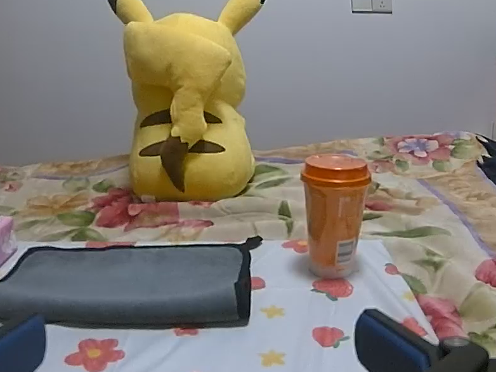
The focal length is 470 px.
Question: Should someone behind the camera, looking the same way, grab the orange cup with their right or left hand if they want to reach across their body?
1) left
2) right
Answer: 1

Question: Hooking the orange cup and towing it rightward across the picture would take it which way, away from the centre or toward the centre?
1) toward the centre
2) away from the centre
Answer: 2

